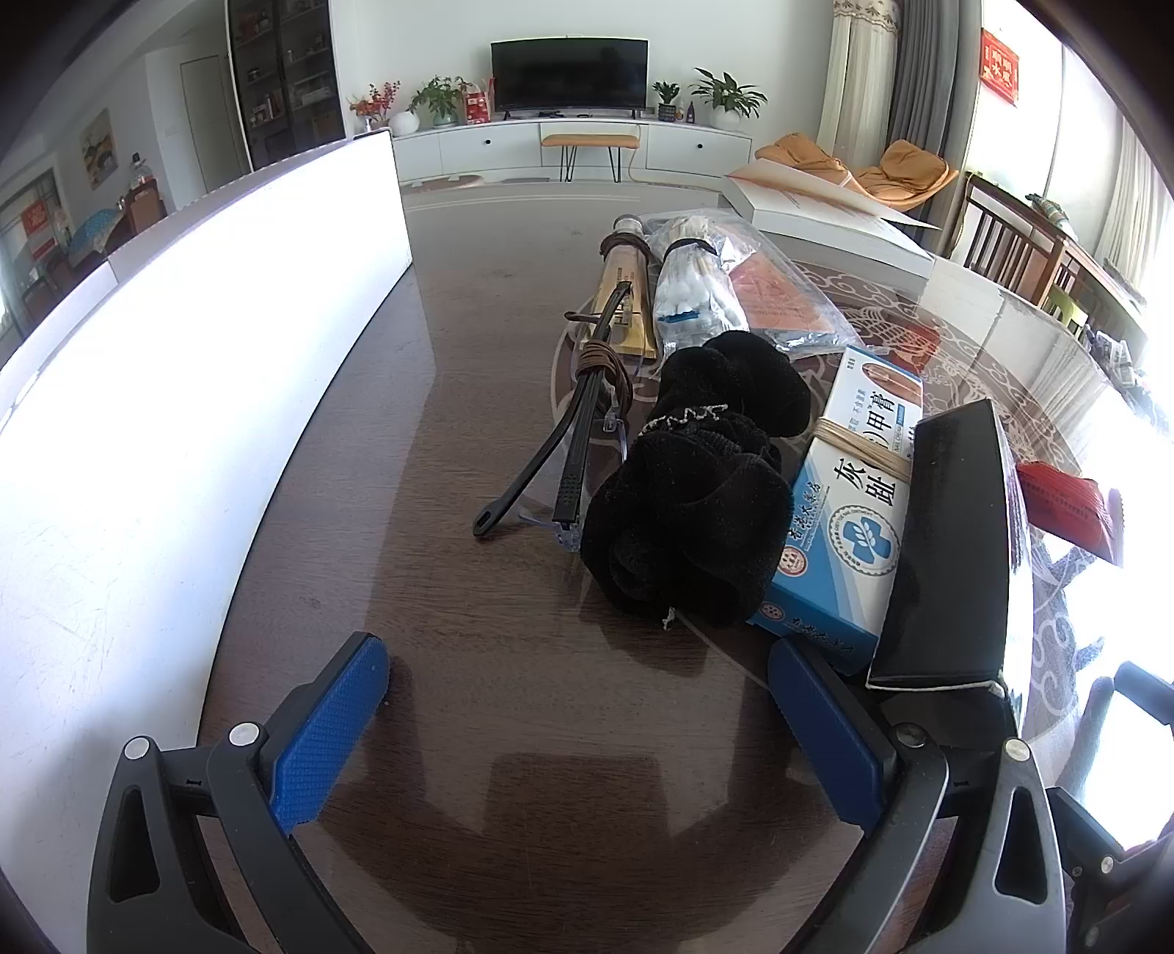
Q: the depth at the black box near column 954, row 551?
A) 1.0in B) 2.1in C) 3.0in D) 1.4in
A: C) 3.0in
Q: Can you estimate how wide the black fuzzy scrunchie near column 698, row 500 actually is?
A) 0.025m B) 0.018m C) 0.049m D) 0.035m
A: D) 0.035m
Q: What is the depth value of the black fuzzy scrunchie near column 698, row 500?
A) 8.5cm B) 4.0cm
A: A) 8.5cm
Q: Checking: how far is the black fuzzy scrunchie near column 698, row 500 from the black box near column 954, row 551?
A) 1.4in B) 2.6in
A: B) 2.6in
